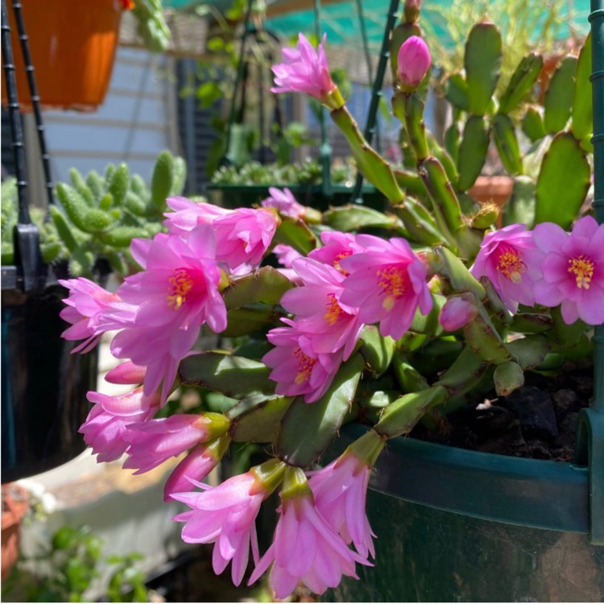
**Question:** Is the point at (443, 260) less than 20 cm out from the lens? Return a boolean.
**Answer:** false

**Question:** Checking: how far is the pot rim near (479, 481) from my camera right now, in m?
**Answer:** Roughly 0.486 m from the viewpoint.

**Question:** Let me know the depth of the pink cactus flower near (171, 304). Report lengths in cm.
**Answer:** 46.0 cm.

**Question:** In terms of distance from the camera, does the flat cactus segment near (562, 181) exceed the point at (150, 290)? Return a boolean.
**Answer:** true

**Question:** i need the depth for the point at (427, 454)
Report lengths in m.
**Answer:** Close to 0.499 m.

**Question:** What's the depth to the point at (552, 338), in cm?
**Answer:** About 56.2 cm from the camera.

